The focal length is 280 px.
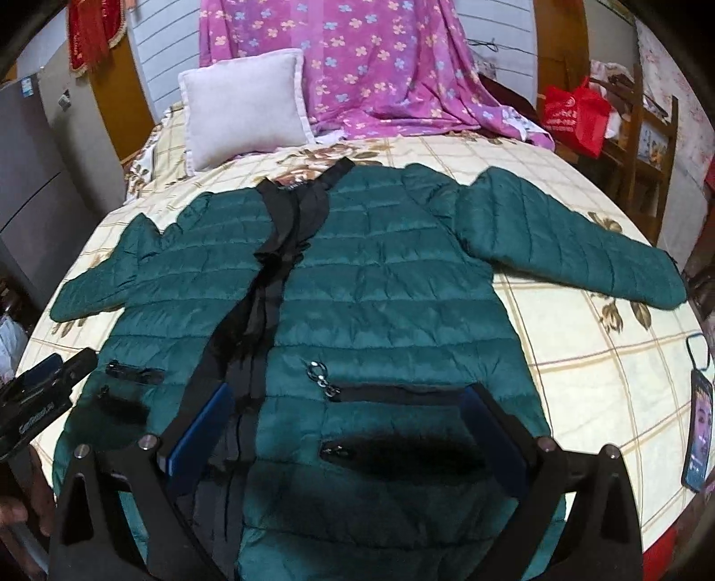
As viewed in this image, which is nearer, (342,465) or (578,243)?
(342,465)

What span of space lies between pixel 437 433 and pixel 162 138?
1.152m

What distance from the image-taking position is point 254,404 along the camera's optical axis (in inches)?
7.65

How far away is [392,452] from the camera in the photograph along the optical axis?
0.162m

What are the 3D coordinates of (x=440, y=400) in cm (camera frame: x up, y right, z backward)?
(-6.9, 6.9, -18.3)

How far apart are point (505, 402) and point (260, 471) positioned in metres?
0.187

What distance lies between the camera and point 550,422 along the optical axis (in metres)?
0.171

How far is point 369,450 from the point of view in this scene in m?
0.165

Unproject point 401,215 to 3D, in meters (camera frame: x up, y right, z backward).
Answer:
(0.113, 0.069, -0.326)

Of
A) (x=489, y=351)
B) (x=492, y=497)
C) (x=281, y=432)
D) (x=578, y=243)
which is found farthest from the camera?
(x=578, y=243)

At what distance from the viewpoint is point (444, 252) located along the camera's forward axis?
0.282 meters

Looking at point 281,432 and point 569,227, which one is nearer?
point 281,432

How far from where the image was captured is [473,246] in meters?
0.271

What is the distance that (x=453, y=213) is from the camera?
0.312 meters

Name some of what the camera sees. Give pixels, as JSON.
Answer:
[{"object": "black zipper strip", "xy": [263, 313]}, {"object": "red bag", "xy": [574, 114]}, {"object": "phone", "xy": [697, 433]}]

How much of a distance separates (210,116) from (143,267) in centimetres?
61.3

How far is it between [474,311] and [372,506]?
7.22 inches

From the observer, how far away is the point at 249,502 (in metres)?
0.141
